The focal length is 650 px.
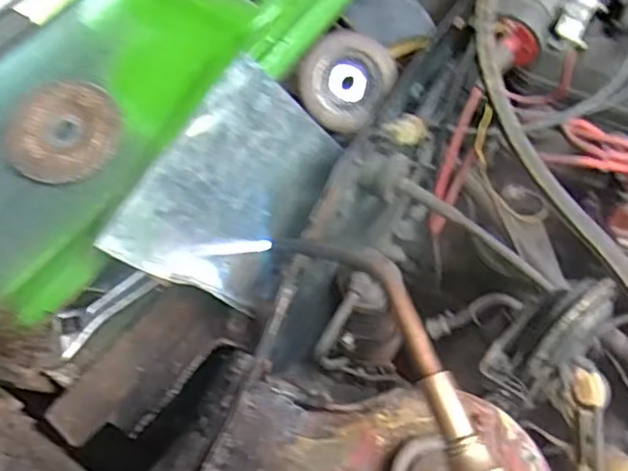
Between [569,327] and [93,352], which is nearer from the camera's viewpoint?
[569,327]

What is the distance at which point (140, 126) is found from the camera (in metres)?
0.474

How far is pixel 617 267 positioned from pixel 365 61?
0.266m

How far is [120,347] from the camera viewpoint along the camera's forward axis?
0.556m

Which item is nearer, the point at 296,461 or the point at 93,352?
the point at 296,461

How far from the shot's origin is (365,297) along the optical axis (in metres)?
0.606

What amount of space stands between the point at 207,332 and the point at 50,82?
0.771ft

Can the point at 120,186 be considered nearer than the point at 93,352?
Yes

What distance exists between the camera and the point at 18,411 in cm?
44.5

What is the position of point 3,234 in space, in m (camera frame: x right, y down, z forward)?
(-0.218, -0.001, 0.454)

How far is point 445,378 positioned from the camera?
252 mm

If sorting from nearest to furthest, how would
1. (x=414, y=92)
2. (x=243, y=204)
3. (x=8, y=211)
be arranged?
1. (x=8, y=211)
2. (x=243, y=204)
3. (x=414, y=92)

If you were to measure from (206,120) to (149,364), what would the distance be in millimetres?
214

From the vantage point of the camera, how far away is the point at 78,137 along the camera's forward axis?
1.551ft

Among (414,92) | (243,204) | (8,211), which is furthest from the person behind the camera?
(414,92)

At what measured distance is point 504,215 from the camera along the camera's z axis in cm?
73.6

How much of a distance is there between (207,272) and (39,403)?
19.3cm

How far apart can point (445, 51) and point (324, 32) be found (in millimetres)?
152

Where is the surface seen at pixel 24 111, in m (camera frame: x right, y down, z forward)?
(-0.213, -0.091, 0.475)

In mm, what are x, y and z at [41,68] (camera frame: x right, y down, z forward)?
(-209, -128, 494)

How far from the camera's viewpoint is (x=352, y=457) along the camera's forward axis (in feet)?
1.492

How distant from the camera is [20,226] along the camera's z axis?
45.5 centimetres

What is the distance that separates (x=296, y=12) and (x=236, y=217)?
0.172 m
